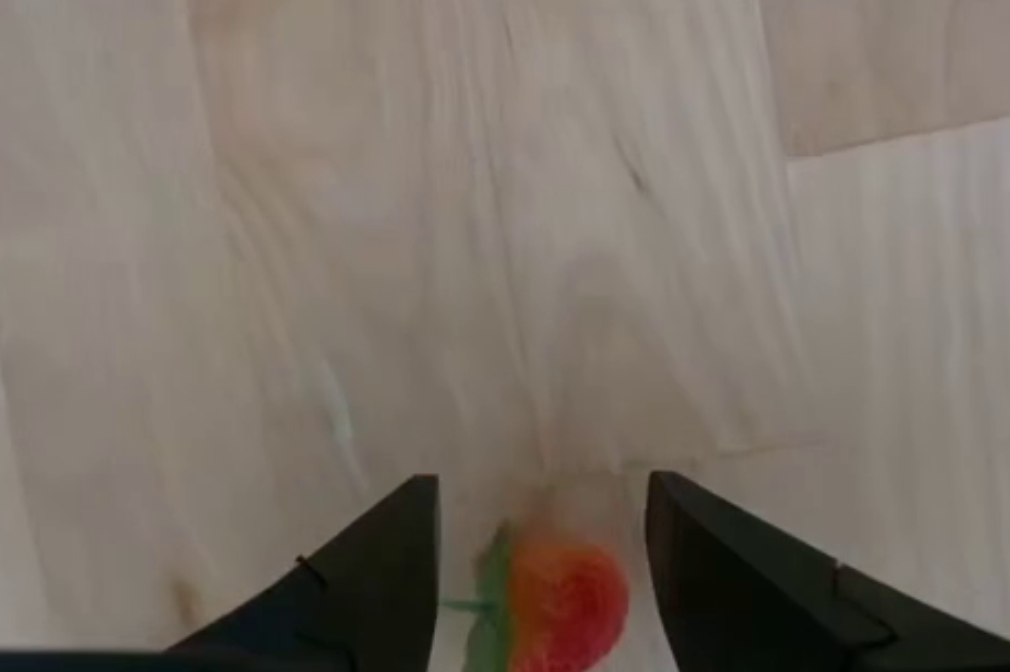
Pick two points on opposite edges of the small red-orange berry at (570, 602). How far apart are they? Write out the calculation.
Actual size ≈ 2.8 cm
Endpoints: (474, 616), (627, 595)
Apparent size = √((627 − 474)² + (616 − 595)²) = 154 px
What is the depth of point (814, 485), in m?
0.12
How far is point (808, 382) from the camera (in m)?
0.12
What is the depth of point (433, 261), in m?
0.12
